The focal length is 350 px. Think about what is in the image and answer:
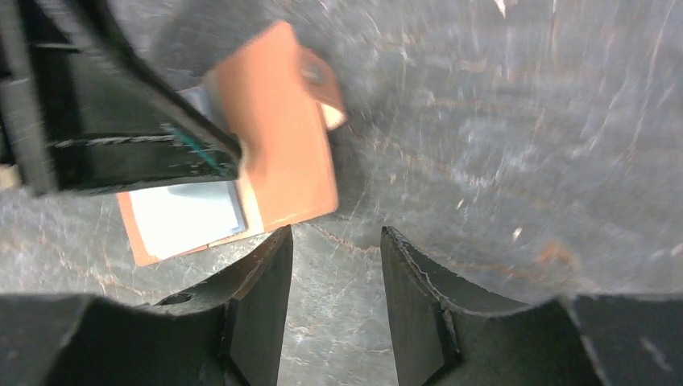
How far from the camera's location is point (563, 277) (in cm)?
18.0

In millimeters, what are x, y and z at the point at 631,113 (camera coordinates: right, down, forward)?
(148, -41, 175)

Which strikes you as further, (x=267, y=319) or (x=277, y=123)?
(x=277, y=123)

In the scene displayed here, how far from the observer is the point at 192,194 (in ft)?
0.69

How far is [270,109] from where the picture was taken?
0.19 m

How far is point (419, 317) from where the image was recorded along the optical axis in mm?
75

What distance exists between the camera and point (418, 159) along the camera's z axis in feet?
0.65

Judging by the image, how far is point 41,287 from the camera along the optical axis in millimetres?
252

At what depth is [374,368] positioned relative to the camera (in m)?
0.20

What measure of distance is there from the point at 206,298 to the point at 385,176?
0.467 ft

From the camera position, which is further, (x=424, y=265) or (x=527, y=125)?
(x=527, y=125)

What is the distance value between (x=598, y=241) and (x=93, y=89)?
0.25m

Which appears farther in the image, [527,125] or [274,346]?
[527,125]

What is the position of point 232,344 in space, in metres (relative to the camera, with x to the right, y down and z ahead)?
(-0.019, 0.027, 0.063)

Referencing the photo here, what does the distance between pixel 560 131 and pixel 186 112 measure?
0.19 meters

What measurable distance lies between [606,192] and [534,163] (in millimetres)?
37

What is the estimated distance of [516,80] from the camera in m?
0.19

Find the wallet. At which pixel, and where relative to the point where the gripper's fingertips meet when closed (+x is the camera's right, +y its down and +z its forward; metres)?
(283, 145), offset (-0.029, -0.043, 0.039)

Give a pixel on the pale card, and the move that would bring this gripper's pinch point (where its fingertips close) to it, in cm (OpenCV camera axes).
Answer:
(185,218), offset (-9.3, -0.2, 6.3)
